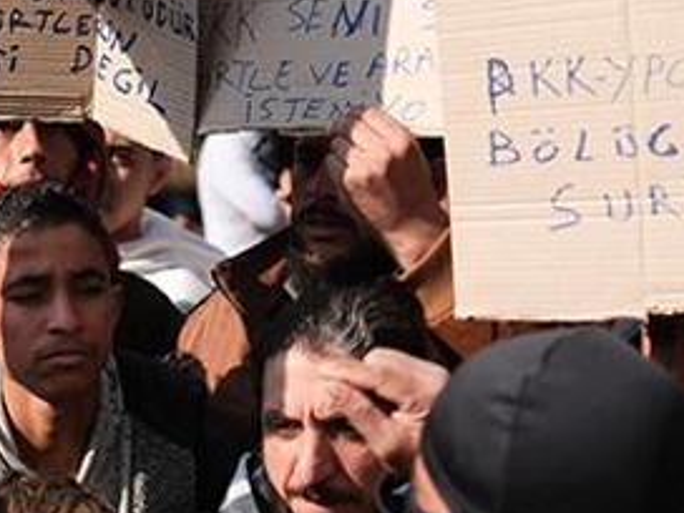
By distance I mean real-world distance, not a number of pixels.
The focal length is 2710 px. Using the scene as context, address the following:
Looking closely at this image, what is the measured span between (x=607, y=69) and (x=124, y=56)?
1.23 m

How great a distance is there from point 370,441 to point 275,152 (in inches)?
112

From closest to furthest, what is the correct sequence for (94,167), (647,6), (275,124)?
(647,6), (275,124), (94,167)

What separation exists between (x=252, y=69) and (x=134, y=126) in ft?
0.83

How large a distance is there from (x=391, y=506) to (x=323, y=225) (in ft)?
3.88

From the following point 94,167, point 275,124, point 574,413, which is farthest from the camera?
point 94,167

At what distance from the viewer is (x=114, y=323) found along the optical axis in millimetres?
4887

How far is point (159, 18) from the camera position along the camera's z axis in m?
4.97

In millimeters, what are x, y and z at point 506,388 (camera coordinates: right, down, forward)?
(174, 140, 2908)

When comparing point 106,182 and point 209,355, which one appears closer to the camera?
point 209,355

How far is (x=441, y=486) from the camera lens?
297 centimetres

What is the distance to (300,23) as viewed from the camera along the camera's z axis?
16.0 ft

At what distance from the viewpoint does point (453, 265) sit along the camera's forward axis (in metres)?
4.39

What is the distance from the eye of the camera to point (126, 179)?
21.3 feet

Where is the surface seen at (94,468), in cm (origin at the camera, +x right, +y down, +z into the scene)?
(-43, 37, 474)

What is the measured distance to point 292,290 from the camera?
17.0 feet

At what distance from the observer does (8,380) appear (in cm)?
472

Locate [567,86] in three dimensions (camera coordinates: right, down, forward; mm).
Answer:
(340, -258, 4147)

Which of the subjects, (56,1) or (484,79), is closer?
(484,79)

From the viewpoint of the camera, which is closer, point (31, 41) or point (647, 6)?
point (647, 6)

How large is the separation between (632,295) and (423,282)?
709 mm

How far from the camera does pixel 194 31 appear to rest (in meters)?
4.95

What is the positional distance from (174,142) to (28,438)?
629 mm
